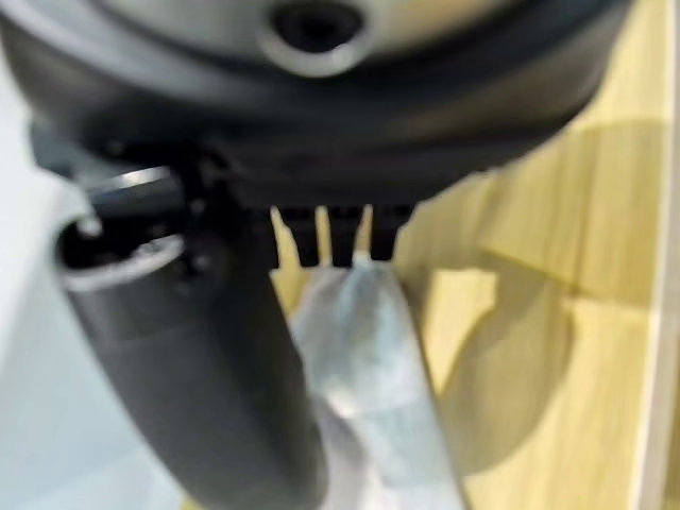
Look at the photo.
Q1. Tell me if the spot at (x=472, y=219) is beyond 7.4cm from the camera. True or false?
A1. true

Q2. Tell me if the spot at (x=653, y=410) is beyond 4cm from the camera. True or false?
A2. true

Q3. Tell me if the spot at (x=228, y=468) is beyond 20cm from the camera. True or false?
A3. false

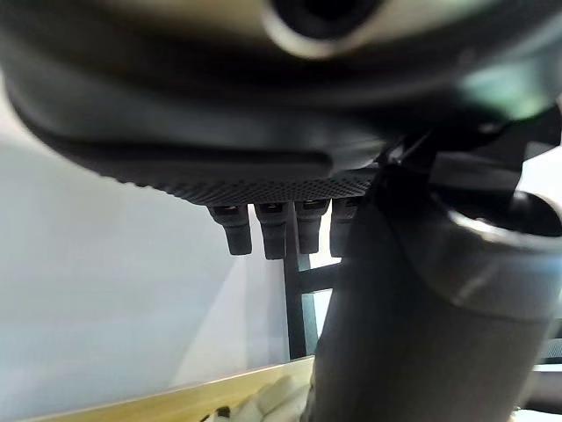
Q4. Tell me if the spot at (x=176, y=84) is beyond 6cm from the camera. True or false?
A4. false

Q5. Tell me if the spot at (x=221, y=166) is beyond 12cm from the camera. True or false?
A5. false

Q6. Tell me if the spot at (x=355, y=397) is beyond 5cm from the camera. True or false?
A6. true

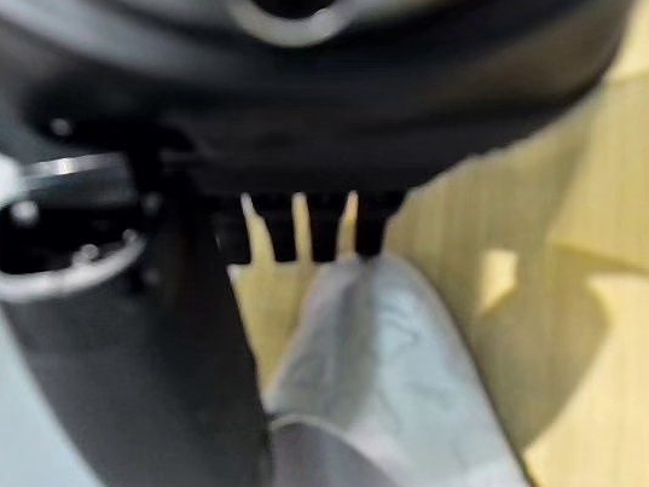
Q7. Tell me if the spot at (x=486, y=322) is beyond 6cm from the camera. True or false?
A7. true

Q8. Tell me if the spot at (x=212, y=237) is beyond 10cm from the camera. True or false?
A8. false

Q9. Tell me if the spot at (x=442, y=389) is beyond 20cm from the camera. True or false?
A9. false

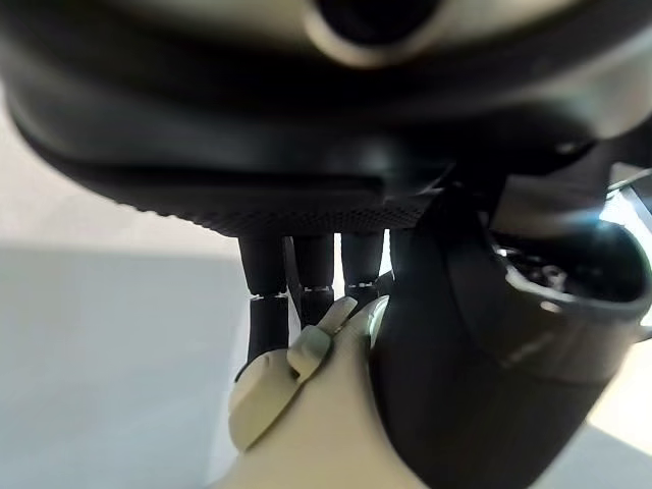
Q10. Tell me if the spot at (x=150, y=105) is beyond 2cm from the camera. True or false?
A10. true

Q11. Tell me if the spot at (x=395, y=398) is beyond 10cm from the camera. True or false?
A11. false

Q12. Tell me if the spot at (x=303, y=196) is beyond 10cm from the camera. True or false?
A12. false

